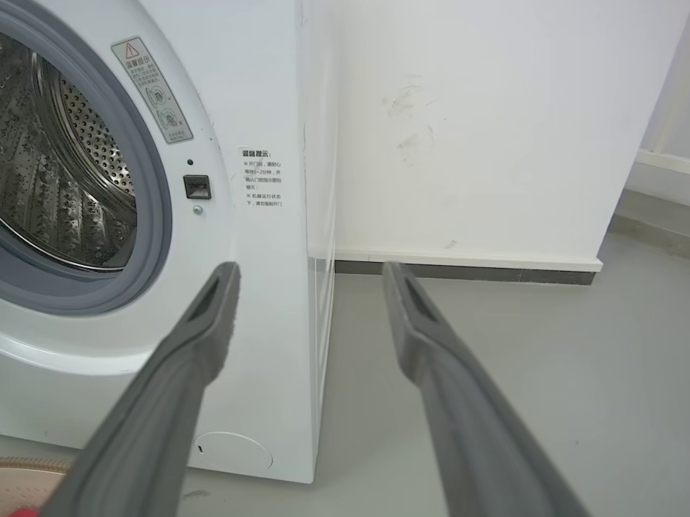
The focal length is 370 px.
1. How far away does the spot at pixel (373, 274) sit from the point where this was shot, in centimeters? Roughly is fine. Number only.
103
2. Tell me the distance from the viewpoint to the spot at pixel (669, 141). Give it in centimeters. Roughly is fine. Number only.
118
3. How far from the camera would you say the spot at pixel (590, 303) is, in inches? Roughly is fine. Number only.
37
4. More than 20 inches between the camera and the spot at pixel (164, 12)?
Nope.
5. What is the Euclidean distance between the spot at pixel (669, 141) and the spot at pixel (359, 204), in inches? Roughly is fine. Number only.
40
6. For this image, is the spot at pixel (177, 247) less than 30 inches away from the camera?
Yep.
